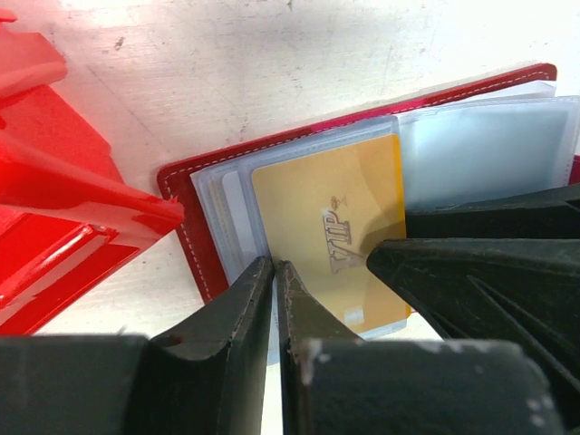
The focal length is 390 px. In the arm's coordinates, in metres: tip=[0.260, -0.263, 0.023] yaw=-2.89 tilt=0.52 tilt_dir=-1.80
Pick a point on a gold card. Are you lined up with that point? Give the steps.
Gold card: pixel (330, 192)
Where the gripper would land: (265, 248)
Error right in the picture ≈ 0.022 m
Error up in the picture ≈ 0.028 m
Picture right, in the arm's axes = (cos(yaw), sin(yaw)) = (cos(-2.89), sin(-2.89)) = (-0.969, -0.249)
Picture up, in the arm's axes = (-sin(yaw), cos(yaw)) = (0.249, -0.969)
Move = error right · picture right + error up · picture up = 0.022 · (-0.969, -0.249) + 0.028 · (0.249, -0.969) = (-0.014, -0.033) m
New position = tip + move = (0.260, -0.263) + (-0.014, -0.033) = (0.246, -0.296) m
Distance to move = √((-0.014)² + (-0.033)²) = 0.036 m
Lined up (within 0.02 m)? 0.036 ≥ 0.02, so no
